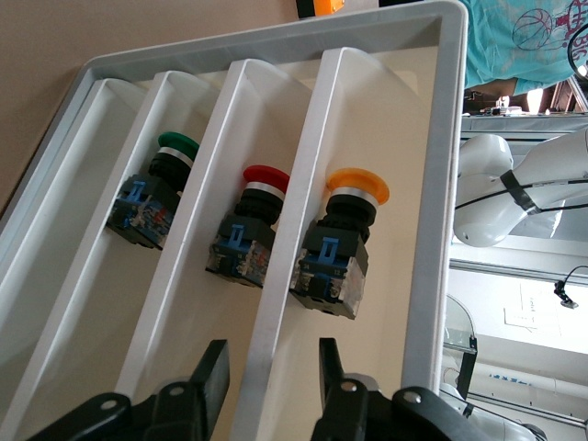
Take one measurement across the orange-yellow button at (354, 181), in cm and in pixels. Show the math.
Real size ≈ 3.3 cm
Endpoints: (331, 175), (388, 191)
Size in pixels = √((388 - 331)² + (191 - 175)²) = 59 px
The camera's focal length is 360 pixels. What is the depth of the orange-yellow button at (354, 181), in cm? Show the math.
Distance = focal length × real size / size in pixels = 360 × 3.3 / 59 = 20.1 cm
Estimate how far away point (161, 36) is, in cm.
35.9
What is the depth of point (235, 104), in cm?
22.6
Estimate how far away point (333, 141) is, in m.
0.203
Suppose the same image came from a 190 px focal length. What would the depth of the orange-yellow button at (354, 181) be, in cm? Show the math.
Distance = focal length × real size / size in pixels = 190 × 3.3 / 59 = 10.6 cm
